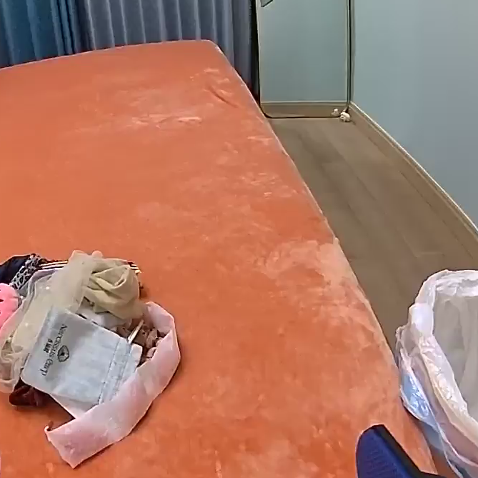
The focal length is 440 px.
Of the two sideways gaps around the trash, is the gap to the left border the larger one? no
Which of the trash or the pink strip leaves more empty space between itself and the top of the image? the pink strip
Moving sideways at a steady speed, the pink strip would exit the picture slowest by heading which way, left or right? right
If y grows downward from the top of the photo, does the pink strip have a smaller y than the trash? no
